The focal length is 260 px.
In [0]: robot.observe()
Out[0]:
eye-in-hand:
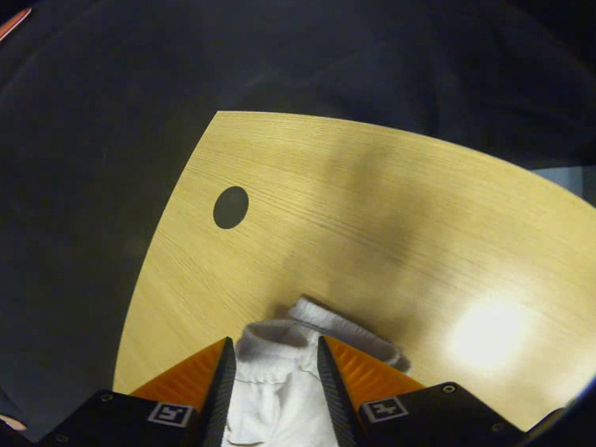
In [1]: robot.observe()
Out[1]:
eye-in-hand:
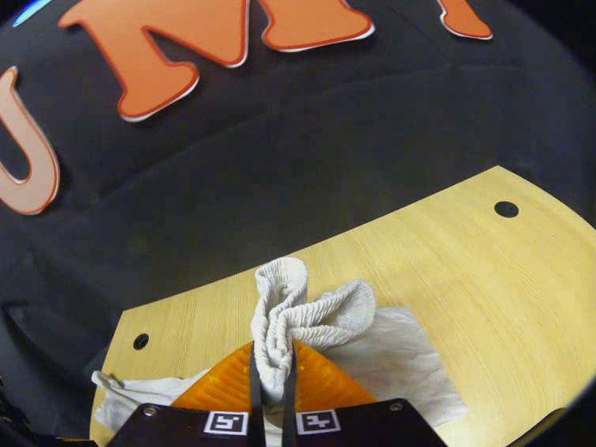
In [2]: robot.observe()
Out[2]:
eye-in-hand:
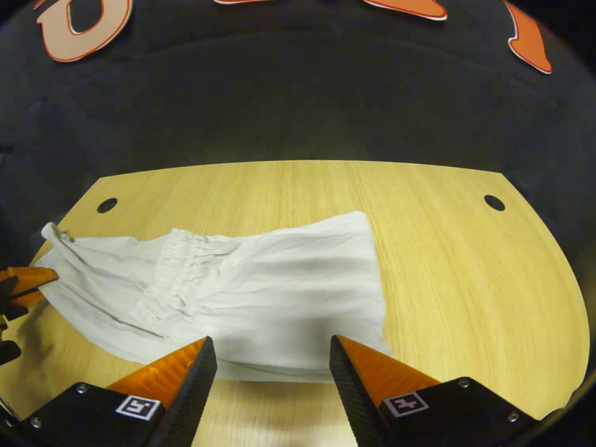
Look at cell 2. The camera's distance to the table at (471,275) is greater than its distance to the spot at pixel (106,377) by 0.140m.
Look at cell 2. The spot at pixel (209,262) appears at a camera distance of 0.323m.
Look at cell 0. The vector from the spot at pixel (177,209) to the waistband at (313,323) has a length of 0.261m.
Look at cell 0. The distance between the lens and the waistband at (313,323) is 0.186m.
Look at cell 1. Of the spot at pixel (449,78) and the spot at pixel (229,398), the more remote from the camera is the spot at pixel (449,78).
